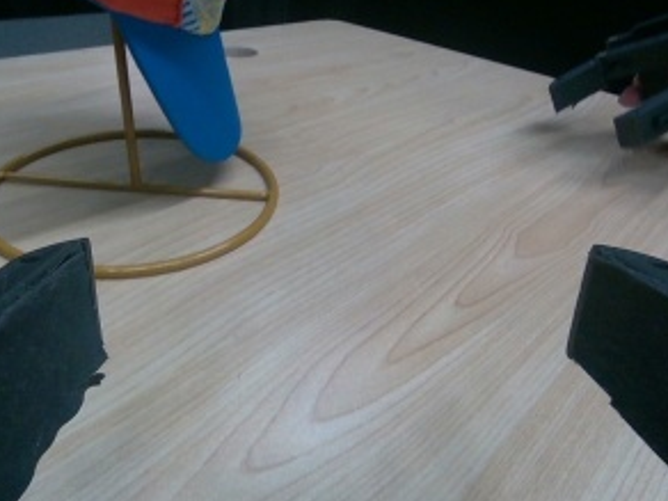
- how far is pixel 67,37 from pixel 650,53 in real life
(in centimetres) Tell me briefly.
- The segment joining pixel 650,53 and pixel 67,37 has a length of 173.7 centimetres.
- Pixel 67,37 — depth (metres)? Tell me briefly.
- In this image, the depth of pixel 67,37 is roughly 1.573 metres.
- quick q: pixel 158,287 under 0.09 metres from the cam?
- No
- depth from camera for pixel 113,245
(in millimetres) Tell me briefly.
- Pixel 113,245 has a depth from the camera of 226 millimetres.
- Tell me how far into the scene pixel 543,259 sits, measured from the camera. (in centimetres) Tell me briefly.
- Measured from the camera, pixel 543,259 is 26.1 centimetres away.
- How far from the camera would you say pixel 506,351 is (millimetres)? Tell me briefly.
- The z-distance from the camera to pixel 506,351 is 203 millimetres.
